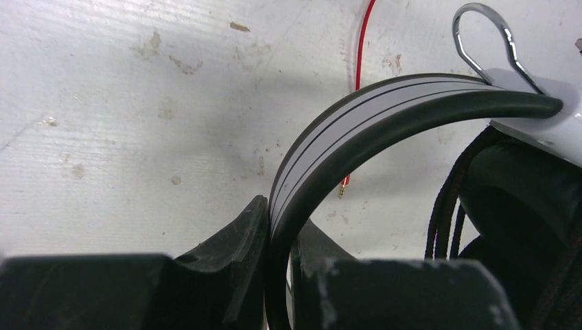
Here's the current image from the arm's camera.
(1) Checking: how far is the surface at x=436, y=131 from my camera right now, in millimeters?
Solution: Roughly 274 mm
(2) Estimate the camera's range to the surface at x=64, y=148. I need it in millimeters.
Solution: Roughly 177 mm
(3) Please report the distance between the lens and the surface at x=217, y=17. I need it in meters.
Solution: Roughly 0.180 m
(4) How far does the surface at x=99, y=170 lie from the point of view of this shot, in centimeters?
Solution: Roughly 18.8 cm
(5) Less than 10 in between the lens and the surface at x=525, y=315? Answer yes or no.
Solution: Yes
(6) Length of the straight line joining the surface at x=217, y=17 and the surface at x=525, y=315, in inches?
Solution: Roughly 8.5 in
